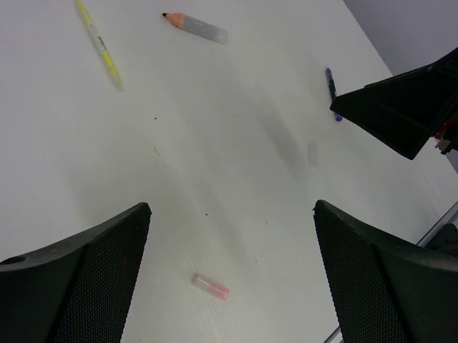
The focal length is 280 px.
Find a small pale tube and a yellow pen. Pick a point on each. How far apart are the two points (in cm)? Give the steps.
Small pale tube: pixel (201, 281), depth ≈ 30.8 cm
Yellow pen: pixel (93, 30), depth ≈ 36.1 cm
Offset in the image plane ≈ 33.9 cm
Depth offset = 36.1 − 30.8 = 5.3 cm
Total distance = √(offset in the image plane² + depth offset²) = √(33.9² + 5.3²) = 34.3 cm
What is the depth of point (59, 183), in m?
0.29
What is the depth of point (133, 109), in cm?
34.7
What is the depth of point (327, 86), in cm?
52.1
